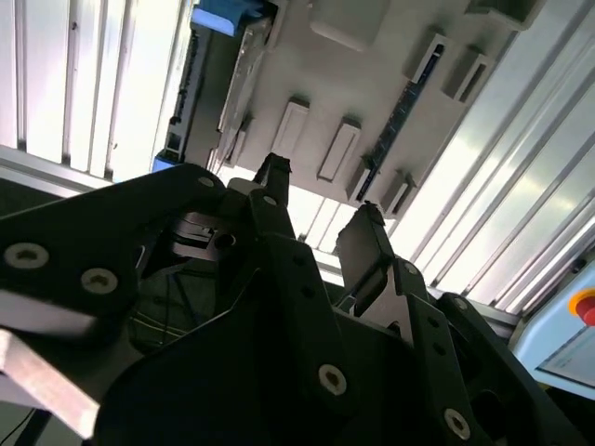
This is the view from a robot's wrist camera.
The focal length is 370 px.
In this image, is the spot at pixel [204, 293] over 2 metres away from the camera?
No.

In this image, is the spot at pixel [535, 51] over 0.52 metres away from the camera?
No.

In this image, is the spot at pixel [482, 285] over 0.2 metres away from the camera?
Yes.

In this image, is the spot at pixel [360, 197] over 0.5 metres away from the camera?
No.

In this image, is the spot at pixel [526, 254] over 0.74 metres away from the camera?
No.

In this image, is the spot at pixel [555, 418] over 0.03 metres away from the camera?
Yes.

